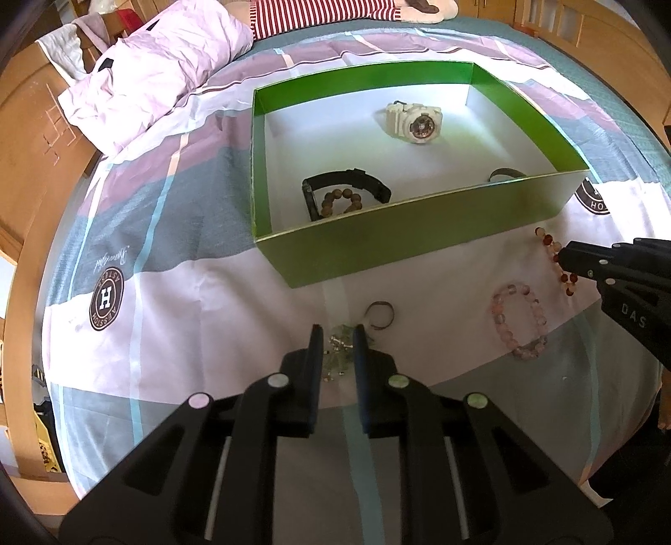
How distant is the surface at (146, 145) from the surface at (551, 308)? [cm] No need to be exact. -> 64 centimetres
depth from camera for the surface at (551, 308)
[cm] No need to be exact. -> 16 centimetres
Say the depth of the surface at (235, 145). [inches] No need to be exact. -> 12 inches
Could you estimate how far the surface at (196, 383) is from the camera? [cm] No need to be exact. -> 17 centimetres
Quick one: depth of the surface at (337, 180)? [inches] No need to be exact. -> 9 inches
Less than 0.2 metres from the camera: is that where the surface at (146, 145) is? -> no
